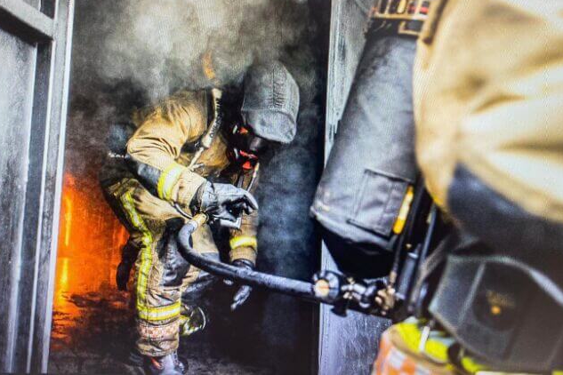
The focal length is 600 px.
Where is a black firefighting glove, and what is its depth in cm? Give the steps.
Location: (223, 202)
Edge pixels: (194, 199), (258, 205)
Size in the image = √((258 − 194)² + (205 − 199)²) = 64 px
Actual size ≈ 25.3 cm
Distance from the camera = focal length × actual size / size in the image = 600 × 25.3 / 64 = 237.2 cm
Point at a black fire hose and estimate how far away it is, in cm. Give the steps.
Location: (241, 272)
Edge pixels: (177, 240), (333, 302)
Size in the image = √((333 − 177)² + (302 − 240)²) = 168 px
Actual size ≈ 63.2 cm
Distance from the camera = focal length × actual size / size in the image = 600 × 63.2 / 168 = 225.7 cm
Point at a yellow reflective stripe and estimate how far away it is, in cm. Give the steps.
Location: (143, 251)
Edge pixels: (130, 192), (139, 314)
Size in the image = √((139 − 130)² + (314 − 192)²) = 122 px
Actual size ≈ 49.2 cm
Distance from the camera = focal length × actual size / size in the image = 600 × 49.2 / 122 = 242.0 cm
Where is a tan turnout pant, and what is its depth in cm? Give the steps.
Location: (156, 264)
Edge pixels: (135, 180), (169, 353)
Size in the image = √((169 − 135)² + (353 − 180)²) = 176 px
Actual size ≈ 70.7 cm
Distance from the camera = focal length × actual size / size in the image = 600 × 70.7 / 176 = 241.0 cm
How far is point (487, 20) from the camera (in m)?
1.461
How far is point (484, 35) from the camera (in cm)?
146.5
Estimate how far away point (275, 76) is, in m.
2.338
